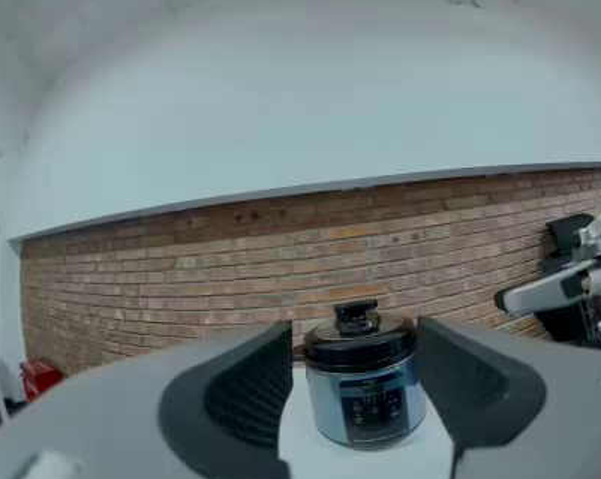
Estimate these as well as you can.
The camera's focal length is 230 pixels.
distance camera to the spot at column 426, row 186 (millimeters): 840
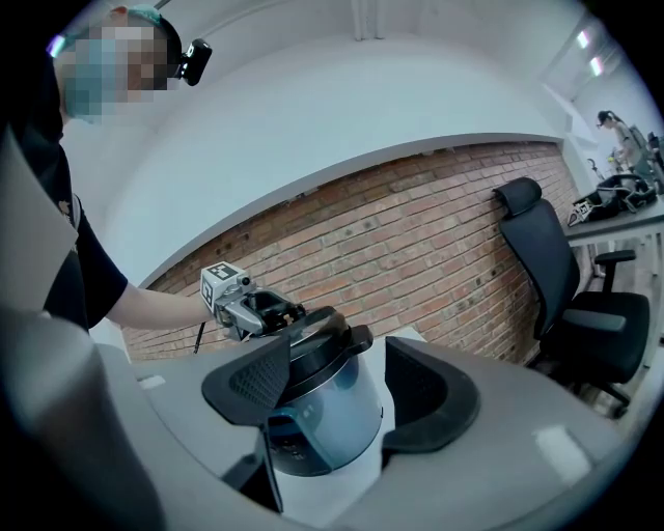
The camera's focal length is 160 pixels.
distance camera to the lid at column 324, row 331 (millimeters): 208
